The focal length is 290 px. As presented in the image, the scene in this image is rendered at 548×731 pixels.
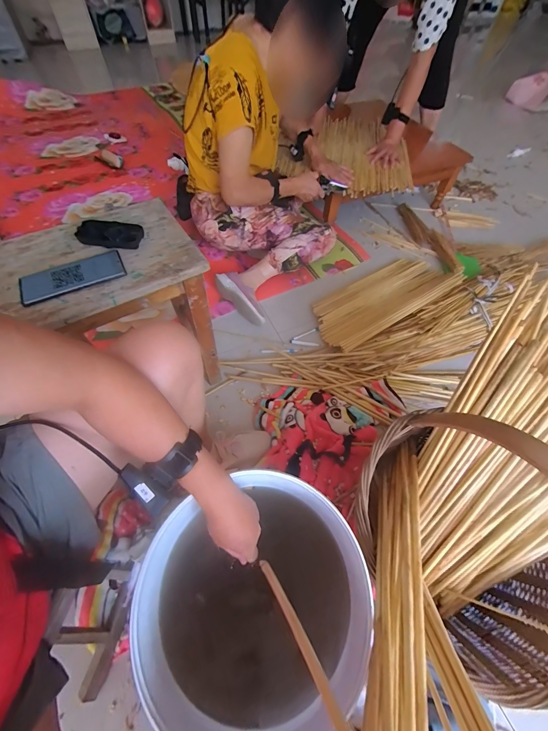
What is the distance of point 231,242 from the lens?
3.574 ft

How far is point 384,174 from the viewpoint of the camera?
3.678ft

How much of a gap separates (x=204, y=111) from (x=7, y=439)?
932 millimetres

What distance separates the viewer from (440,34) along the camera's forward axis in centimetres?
98.9

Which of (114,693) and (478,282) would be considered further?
(478,282)

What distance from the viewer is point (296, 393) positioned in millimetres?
886

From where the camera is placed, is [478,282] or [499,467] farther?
[478,282]

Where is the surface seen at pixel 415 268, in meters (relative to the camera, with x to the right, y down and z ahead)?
(0.562, -0.385, 1.165)

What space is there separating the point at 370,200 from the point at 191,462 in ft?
4.950

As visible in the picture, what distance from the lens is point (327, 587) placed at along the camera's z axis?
16.57 inches

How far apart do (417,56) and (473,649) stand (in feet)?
5.363

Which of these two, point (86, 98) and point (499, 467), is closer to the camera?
point (499, 467)

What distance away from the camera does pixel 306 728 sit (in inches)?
12.82

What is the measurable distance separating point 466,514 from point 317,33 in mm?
1622

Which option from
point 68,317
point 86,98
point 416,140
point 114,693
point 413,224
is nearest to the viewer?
point 68,317

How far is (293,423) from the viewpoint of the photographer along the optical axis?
0.795 m

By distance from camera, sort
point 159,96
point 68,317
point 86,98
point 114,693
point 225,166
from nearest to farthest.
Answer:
point 68,317 → point 114,693 → point 225,166 → point 86,98 → point 159,96

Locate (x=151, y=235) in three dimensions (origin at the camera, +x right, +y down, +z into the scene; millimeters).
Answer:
(-238, -254, 572)

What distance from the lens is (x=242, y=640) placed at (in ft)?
1.315

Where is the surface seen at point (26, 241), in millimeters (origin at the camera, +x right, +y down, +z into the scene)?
(-458, -229, 545)

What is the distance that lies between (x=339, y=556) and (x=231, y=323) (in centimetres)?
77.7

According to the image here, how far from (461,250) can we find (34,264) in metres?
1.453

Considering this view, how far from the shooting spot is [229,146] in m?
0.864
